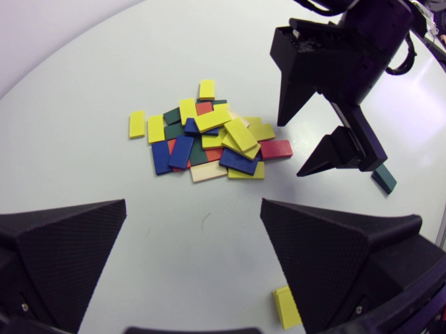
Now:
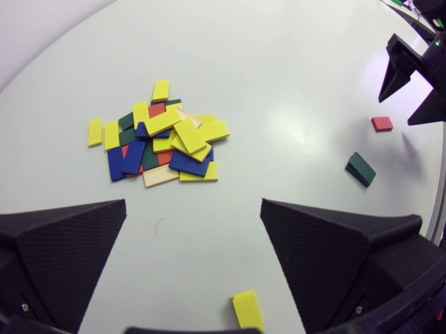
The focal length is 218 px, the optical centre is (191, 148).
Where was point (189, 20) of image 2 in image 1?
[228, 24]
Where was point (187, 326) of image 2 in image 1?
[227, 321]
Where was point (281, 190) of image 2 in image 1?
[316, 192]
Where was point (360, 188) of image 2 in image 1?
[383, 194]
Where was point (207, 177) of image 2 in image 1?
[255, 175]
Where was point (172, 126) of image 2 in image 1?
[222, 125]
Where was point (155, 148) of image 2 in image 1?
[204, 144]
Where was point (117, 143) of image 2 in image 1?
[162, 137]
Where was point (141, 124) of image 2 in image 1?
[190, 120]
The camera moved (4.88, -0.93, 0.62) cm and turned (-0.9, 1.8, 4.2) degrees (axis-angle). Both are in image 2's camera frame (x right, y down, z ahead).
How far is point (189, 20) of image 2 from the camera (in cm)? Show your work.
Same point in image 1: (228, 24)
Lens distortion: too large to triangulate
Depth ≈ 38.8 cm
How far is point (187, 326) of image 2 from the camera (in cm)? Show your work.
Same point in image 1: (227, 321)
Lens distortion: too large to triangulate
Depth ≈ 16.9 cm
